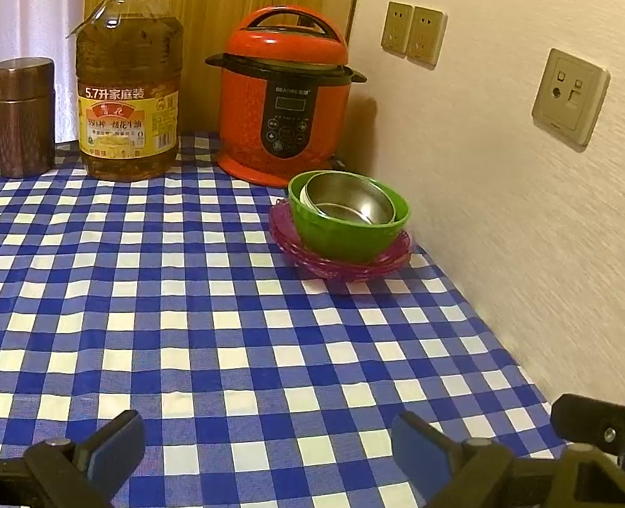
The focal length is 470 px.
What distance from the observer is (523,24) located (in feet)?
1.520

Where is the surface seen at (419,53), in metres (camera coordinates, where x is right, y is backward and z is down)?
(0.167, -0.658, -0.307)

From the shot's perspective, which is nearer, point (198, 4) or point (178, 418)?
point (178, 418)

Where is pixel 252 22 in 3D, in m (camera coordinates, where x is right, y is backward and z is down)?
(-0.090, -0.702, -0.384)

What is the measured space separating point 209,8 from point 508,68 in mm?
533

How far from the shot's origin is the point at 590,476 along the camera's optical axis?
7.8cm

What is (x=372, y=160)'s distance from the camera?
82.5 centimetres

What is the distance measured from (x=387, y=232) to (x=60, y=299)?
361 mm

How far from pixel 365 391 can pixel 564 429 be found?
0.889 feet

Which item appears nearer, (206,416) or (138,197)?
(206,416)

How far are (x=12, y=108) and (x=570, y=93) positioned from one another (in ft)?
2.498

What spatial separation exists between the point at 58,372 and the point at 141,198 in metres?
0.352

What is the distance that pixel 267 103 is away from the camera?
0.671 metres

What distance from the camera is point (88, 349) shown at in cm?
39.7

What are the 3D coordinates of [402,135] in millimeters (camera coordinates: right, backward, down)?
(145, -725, -190)

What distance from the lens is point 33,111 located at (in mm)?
633

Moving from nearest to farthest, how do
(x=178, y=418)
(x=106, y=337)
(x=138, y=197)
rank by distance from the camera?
(x=178, y=418)
(x=106, y=337)
(x=138, y=197)

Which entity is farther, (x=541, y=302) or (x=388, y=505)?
(x=541, y=302)

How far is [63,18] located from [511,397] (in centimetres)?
165.9

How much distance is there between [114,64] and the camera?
1.949 ft

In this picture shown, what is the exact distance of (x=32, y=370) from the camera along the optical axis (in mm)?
359

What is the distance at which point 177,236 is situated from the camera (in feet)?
1.930

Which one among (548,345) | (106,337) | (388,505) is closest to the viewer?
(388,505)
